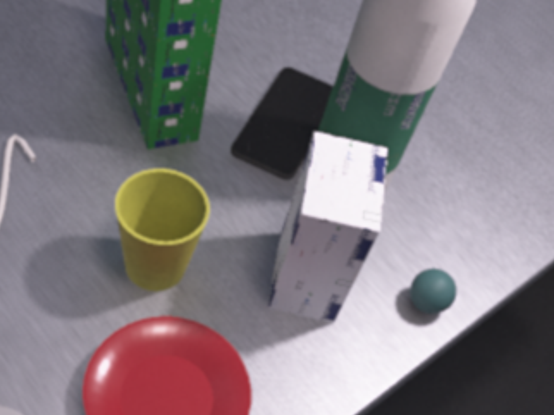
* **depth reading for the bottle at (405, 31) (mm):** 686
* **lens-to-cup at (160, 217) distance (mm):** 755
* **distance between the cup at (160, 217) and the bottle at (405, 31) (mm):** 265
* **sensor-to-point at (319, 85) distance (mm):** 940
* **d(the point at (317, 291), the point at (267, 124)) (mm):** 233
* **the point at (267, 124) depth (mm):** 889
* **the point at (317, 291) z-depth (mm):** 728
